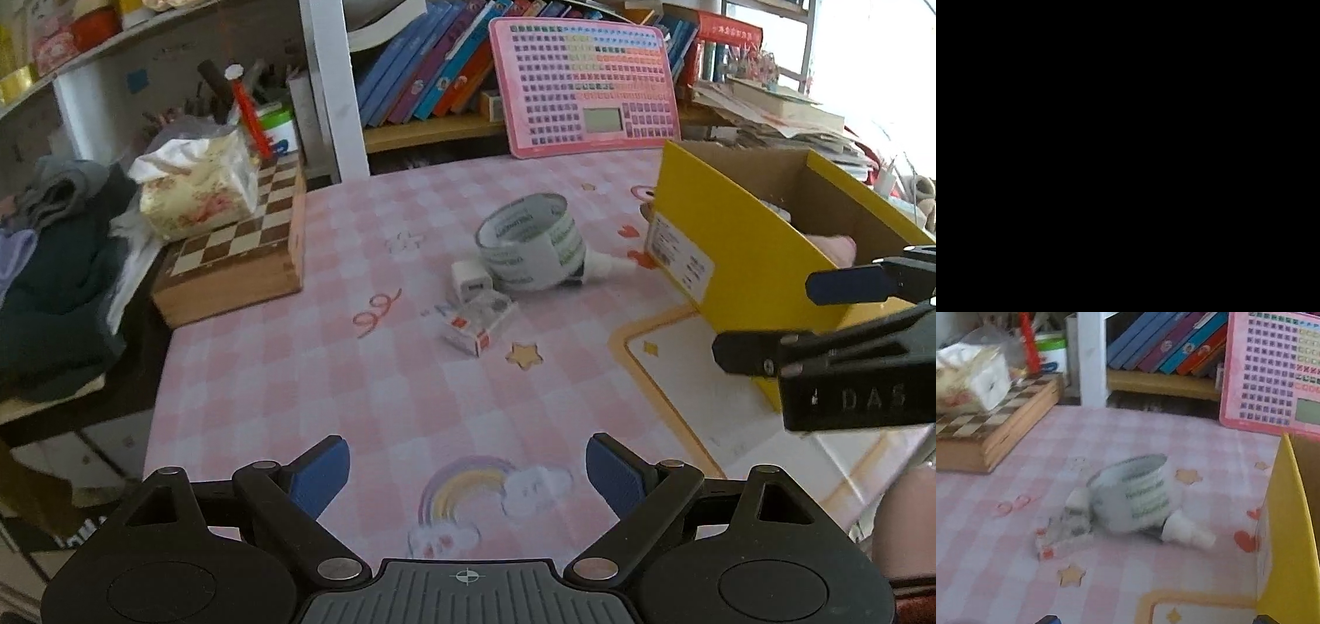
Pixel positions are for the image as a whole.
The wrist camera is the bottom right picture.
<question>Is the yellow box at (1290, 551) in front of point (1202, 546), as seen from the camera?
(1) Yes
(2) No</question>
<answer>(1)</answer>
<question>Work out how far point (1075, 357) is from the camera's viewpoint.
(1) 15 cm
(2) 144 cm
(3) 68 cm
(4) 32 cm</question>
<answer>(3)</answer>
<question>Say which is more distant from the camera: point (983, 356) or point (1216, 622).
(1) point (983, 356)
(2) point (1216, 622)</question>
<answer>(1)</answer>
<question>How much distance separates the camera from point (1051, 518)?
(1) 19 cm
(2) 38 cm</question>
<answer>(2)</answer>
